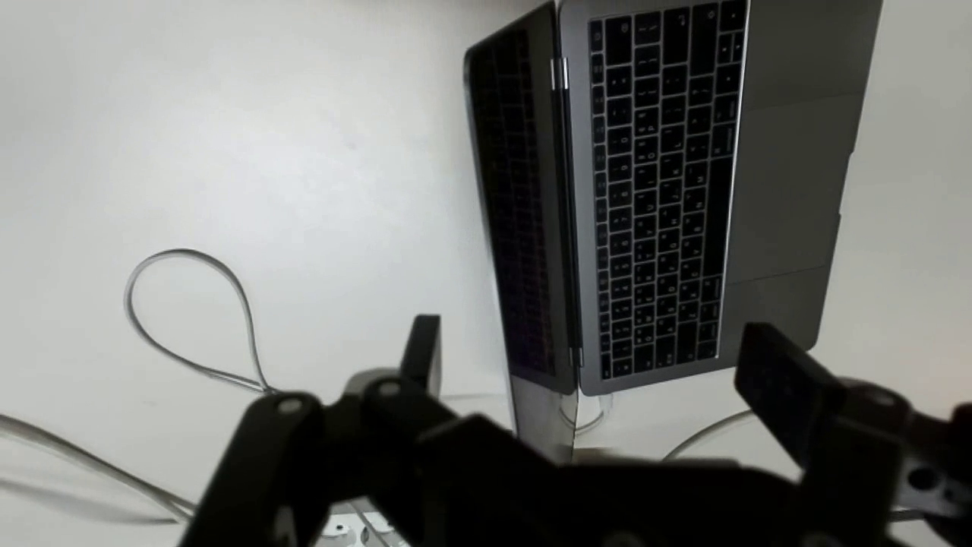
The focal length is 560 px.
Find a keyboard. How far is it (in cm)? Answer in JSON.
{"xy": [666, 54], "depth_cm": 35.7}
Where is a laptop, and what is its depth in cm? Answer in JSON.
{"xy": [666, 109], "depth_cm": 37.4}
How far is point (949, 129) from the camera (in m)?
0.422
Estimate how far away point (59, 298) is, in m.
0.378
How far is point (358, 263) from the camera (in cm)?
40.0
